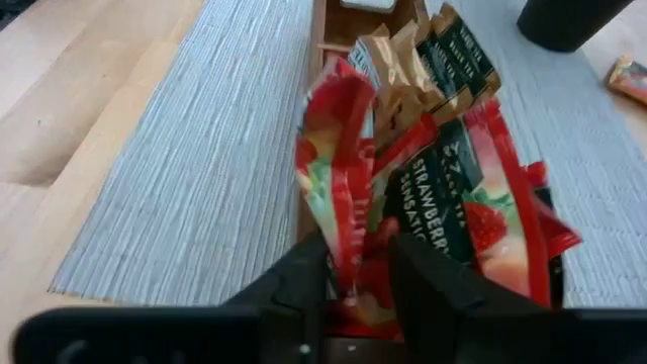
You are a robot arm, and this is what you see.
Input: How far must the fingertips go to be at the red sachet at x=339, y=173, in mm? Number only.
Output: 23
